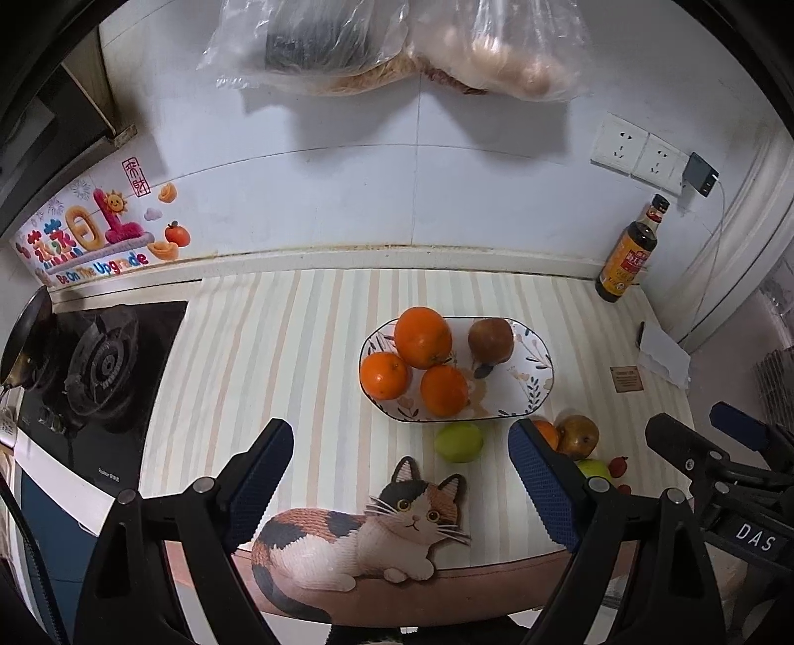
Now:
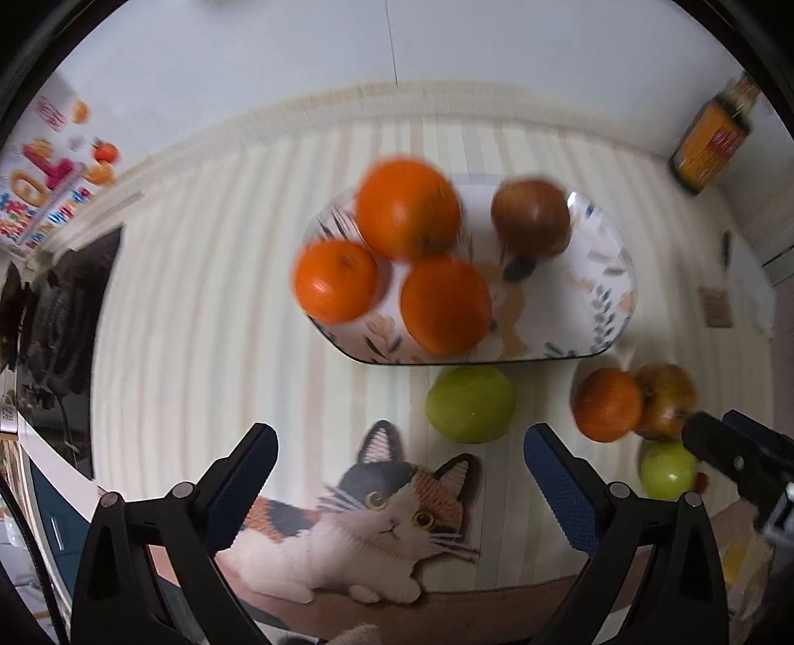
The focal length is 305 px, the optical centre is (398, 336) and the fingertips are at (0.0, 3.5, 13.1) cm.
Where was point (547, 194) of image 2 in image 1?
[500, 327]
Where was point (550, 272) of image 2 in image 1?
[501, 371]
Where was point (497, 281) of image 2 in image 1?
[471, 377]
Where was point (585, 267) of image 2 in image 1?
[523, 366]
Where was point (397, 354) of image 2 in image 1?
[417, 417]
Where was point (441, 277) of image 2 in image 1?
[443, 376]
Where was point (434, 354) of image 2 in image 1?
[438, 416]
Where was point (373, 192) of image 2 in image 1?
[406, 329]
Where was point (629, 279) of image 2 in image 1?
[550, 370]
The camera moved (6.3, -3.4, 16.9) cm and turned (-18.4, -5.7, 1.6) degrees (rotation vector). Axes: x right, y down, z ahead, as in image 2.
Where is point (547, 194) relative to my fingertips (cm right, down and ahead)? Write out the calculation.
Match in image 1: (500, 327)
Lens distortion: too large to triangulate
Depth by eye ≈ 18.0 cm
Right of the camera ≈ 10.5 cm
Down from the camera ≈ -10.1 cm
Offset = (right, down, depth) - fingertips = (10.5, -10.1, 18.0) - (0.0, 3.5, 13.1) = (10.5, -13.6, 4.9) cm
Between the fingers? no
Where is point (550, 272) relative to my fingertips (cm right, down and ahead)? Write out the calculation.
Match in image 1: (501, 371)
Lens distortion: too large to triangulate
Depth by eye ≈ 22.6 cm
Right of the camera ≈ 12.6 cm
Down from the camera ≈ -5.3 cm
Offset = (right, down, depth) - fingertips = (12.6, -5.3, 22.6) - (0.0, 3.5, 13.1) = (12.6, -8.8, 9.5) cm
Between the fingers? no
